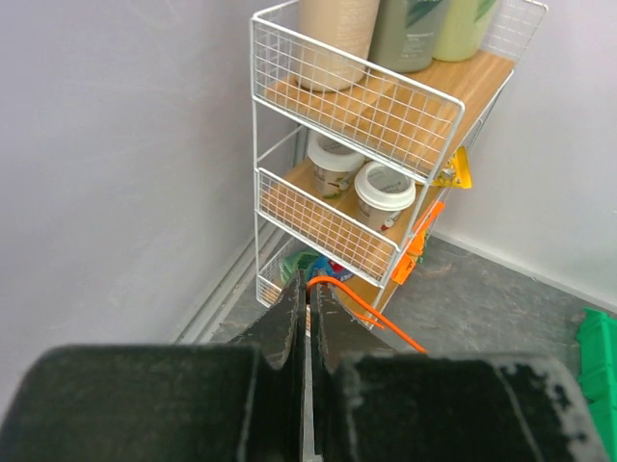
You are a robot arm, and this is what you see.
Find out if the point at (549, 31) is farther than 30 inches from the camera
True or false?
False
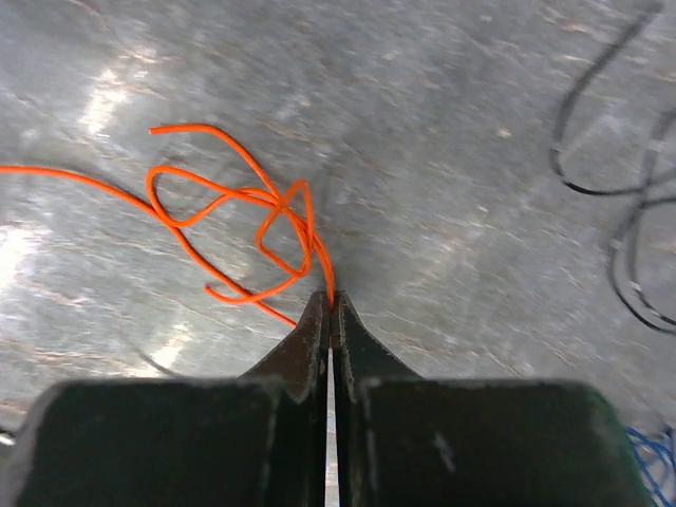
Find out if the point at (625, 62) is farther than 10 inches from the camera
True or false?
False
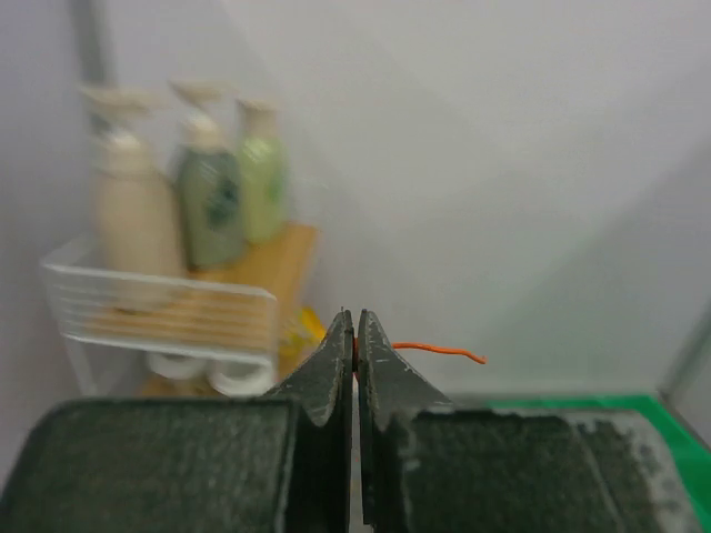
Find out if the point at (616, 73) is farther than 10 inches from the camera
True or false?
True
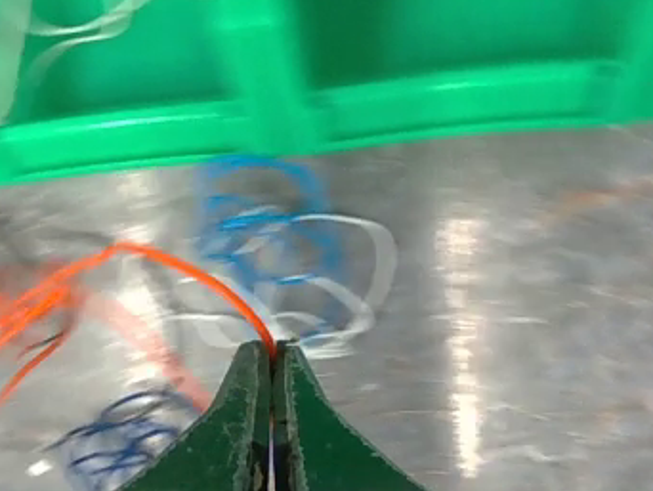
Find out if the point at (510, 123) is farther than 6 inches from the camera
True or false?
True
